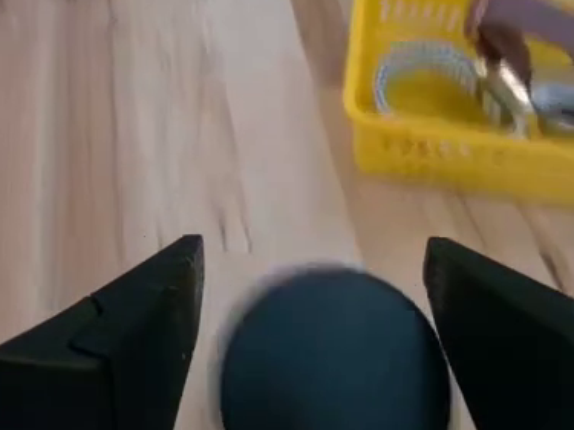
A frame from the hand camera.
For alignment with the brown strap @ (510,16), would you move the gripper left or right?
Right

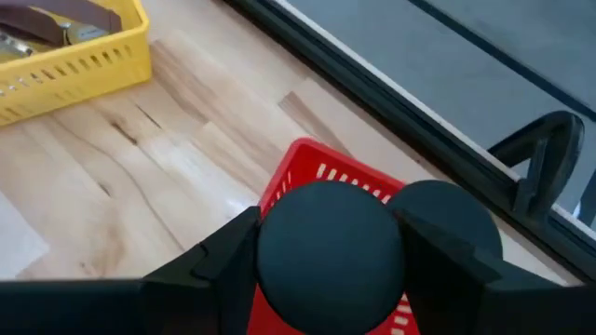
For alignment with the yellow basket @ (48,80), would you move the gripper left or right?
Left

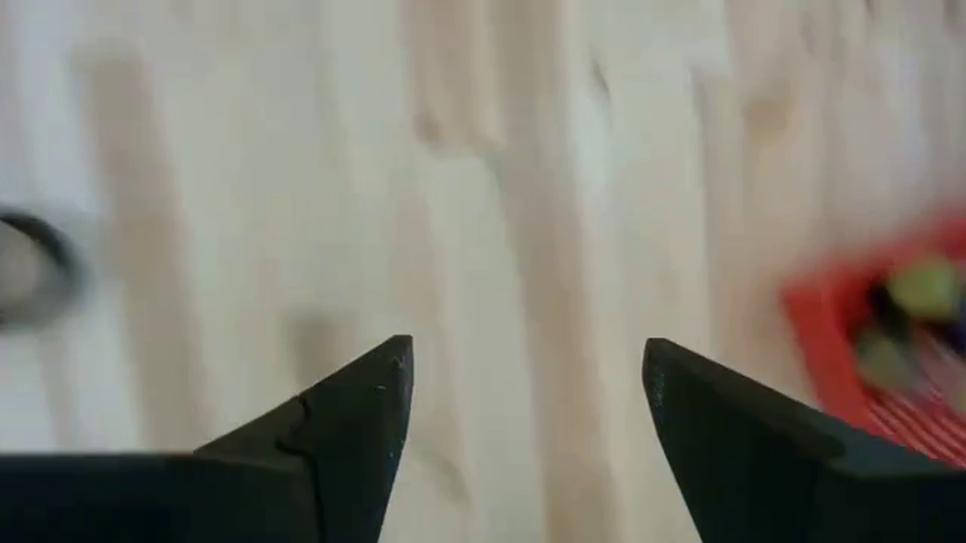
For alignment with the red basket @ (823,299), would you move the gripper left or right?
Right

